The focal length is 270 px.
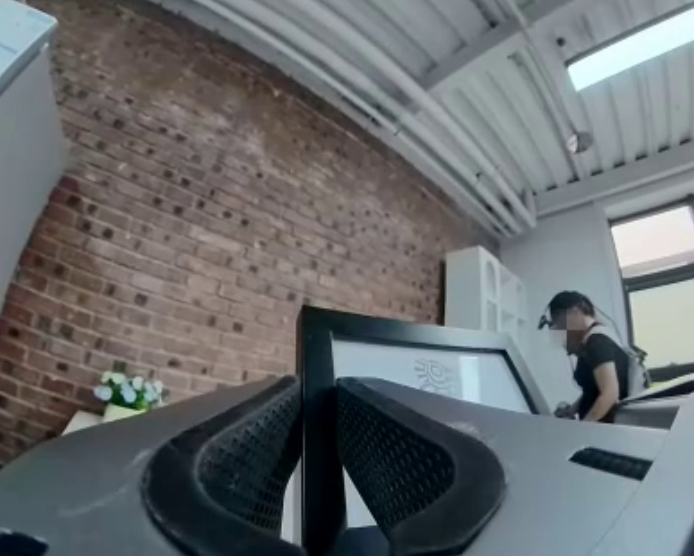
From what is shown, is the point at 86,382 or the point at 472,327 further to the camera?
the point at 472,327

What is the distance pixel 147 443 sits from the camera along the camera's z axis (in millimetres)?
55

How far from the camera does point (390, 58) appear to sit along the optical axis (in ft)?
4.529

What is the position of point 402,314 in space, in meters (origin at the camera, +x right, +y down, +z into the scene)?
(0.322, 0.214, 1.581)

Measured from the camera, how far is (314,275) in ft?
4.002

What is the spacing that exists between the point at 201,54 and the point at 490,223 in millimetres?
2719

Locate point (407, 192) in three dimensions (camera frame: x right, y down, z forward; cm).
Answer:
(42.3, -57.2, 178.8)

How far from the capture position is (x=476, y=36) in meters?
1.193

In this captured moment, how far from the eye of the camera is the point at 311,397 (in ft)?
0.380

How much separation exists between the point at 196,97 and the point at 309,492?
1.339 meters

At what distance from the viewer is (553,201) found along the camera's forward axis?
7.670 feet

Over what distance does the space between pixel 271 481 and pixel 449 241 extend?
216.0 centimetres

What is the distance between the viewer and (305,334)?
0.425 ft

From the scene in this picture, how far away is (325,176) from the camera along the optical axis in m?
1.326

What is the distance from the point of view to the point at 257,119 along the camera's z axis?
1.098 meters

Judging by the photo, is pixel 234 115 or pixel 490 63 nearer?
pixel 234 115

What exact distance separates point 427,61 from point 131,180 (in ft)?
5.798

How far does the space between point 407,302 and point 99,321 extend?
58.73 inches

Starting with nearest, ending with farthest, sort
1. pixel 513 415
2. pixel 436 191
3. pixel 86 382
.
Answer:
pixel 513 415 < pixel 86 382 < pixel 436 191

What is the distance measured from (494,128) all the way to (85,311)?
260.7 centimetres

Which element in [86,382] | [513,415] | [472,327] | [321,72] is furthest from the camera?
[472,327]

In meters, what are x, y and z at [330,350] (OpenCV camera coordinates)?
(-0.007, 0.035, 0.129)
